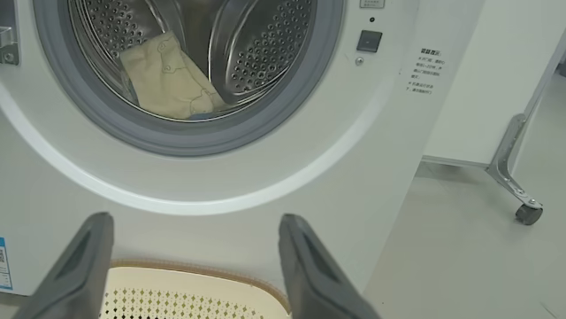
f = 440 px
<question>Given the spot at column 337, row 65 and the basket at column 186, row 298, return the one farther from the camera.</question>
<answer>The basket at column 186, row 298.</answer>
